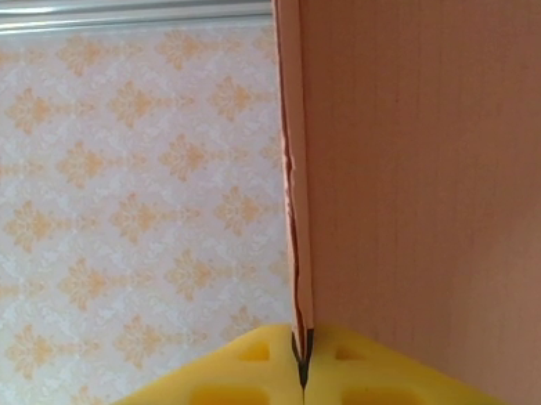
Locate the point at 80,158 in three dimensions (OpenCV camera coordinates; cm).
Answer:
(-23.0, -5.5, 67.2)

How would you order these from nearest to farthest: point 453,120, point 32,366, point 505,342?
point 453,120 < point 505,342 < point 32,366

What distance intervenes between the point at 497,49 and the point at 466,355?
64 millimetres

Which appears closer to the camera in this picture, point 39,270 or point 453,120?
point 453,120

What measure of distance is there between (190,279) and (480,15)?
596 millimetres

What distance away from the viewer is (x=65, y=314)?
2.149 feet

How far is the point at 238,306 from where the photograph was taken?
0.652m

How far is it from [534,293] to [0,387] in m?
0.674

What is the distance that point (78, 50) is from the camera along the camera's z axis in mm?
683

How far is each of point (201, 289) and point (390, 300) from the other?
0.562 metres

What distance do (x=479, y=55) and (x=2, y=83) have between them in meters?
0.708

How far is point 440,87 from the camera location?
92 millimetres

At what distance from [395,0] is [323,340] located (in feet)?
0.182

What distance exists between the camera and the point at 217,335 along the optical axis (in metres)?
0.649

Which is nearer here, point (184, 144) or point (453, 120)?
point (453, 120)

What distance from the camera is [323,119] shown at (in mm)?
92

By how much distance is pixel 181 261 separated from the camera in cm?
65.9

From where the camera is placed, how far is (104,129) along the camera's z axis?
0.675 meters

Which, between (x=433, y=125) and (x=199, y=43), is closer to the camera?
(x=433, y=125)

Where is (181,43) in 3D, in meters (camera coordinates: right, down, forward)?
(-0.113, -0.203, 0.683)

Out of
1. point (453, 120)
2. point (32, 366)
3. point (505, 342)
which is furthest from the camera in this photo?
point (32, 366)

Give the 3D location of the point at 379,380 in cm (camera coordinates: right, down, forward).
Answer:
(1.4, 2.3, 7.3)

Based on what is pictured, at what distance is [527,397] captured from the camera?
0.121 m
